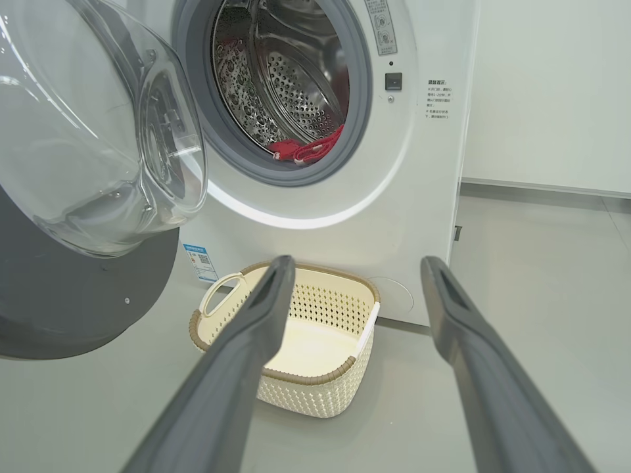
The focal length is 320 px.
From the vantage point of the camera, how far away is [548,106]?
0.79 meters

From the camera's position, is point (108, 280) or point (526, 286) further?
point (526, 286)

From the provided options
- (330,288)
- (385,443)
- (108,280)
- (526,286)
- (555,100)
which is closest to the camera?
(108,280)

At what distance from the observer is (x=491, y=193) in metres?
1.04

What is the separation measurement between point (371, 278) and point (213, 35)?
478mm

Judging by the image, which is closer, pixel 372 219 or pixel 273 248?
pixel 372 219

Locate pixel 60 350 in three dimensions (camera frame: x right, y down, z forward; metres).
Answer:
(-0.201, 0.090, 0.267)

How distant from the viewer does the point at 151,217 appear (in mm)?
336

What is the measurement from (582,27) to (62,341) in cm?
106.3

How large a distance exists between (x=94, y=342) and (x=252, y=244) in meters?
0.36

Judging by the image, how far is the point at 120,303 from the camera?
1.077 feet

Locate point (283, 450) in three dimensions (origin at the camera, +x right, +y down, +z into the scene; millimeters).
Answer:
(-46, 310, 471)

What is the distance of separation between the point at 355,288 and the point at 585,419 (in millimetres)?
403

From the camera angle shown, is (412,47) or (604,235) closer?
(412,47)

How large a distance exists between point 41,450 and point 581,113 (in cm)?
131.4

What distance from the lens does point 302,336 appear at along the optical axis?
63.8 cm

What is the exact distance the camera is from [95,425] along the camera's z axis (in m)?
0.54

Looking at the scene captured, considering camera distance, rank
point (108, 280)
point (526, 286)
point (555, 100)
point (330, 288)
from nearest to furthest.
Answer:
point (108, 280) < point (330, 288) < point (526, 286) < point (555, 100)

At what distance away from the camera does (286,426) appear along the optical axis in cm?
49.9

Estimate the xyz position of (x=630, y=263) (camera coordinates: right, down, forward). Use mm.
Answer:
(748, 66, 691)

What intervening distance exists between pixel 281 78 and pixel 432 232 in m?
0.56

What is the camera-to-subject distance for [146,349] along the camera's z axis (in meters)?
0.67

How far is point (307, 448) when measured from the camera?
1.540 ft
